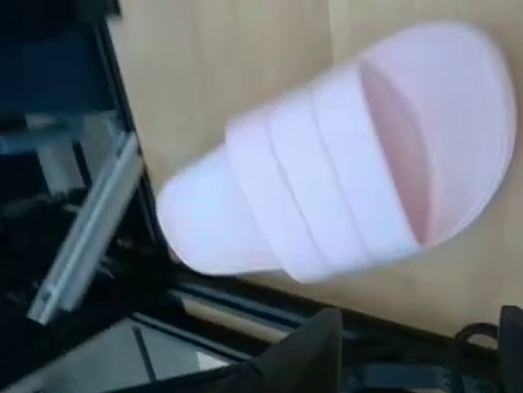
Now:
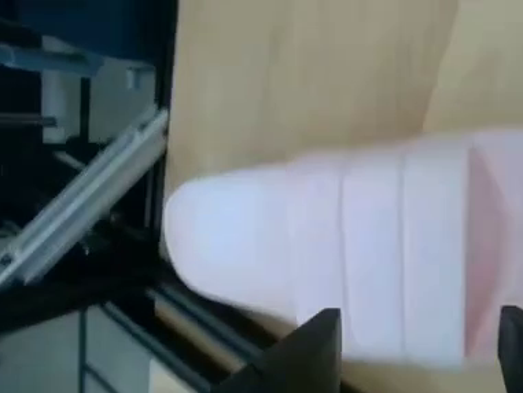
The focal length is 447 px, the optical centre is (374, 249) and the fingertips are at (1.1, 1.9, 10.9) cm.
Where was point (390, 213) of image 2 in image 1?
[315, 142]
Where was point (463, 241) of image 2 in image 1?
[379, 144]
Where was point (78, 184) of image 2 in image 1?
[83, 216]
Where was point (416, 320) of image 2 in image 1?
[368, 226]
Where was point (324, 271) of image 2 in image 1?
[282, 210]
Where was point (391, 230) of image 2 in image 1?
[320, 156]
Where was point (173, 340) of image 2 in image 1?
[207, 327]
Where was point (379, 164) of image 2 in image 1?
[294, 104]
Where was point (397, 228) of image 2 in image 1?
[325, 153]
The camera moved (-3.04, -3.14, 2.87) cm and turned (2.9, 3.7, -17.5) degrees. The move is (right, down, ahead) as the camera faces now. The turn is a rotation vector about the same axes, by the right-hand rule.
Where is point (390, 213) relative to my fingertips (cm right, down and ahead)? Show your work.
In image 1: (315, 142)
Lens distortion: small
Without the rotation = (315, 142) rotated by (-2.9, -3.7, 17.5) degrees = (318, 148)
Disparity in x = 318 − 390 = -72 px
Pixels from centre = 318 − 374 = -56 px
Depth = (focal length × move right − pixels from centre × move ahead) ÷ disparity = (447 × (-3.04) − (-56) × 2.87) ÷ (-72) = (-1358.88 − (-160.72)) ÷ (-72) = -1198.16 ÷ (-72) = 16.6 cm
Right of the camera = (x − centre x) × depth ÷ focal length = (390 − 374) × 16.6 ÷ 447 = 0.6 cm
Down from the camera = (y − centre y) × depth ÷ focal length = (213 − 249) × 16.6 ÷ 447 = -1.3 cm
From the fingertips = (right, down, depth) − fingertips = (0.6, -1.3, 16.6) − (1.1, 1.9, 10.9) = (-0.5, -3.2, 5.7) cm
Would the fingertips close on that exact spot? no
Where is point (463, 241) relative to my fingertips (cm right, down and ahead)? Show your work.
In image 1: (379, 144)
Lens distortion: small
Without the rotation = (379, 144) rotated by (-2.9, -3.7, 17.5) degrees = (378, 169)
Disparity in x = 378 − 463 = -85 px
Pixels from centre = 378 − 374 = 4 px
Depth = (focal length × move right − pixels from centre × move ahead) ÷ disparity = (447 × (-3.04) − 4 × 2.87) ÷ (-85) = (-1358.88 − 11.48) ÷ (-85) = -1370.36 ÷ (-85) = 16.1 cm
Right of the camera = (x − centre x) × depth ÷ focal length = (463 − 374) × 16.1 ÷ 447 = 3.2 cm
Down from the camera = (y − centre y) × depth ÷ focal length = (241 − 249) × 16.1 ÷ 447 = -0.3 cm
From the fingertips = (right, down, depth) − fingertips = (3.2, -0.3, 16.1) − (1.1, 1.9, 10.9) = (2.1, -2.2, 5.2) cm
Would the fingertips close on that exact spot? no
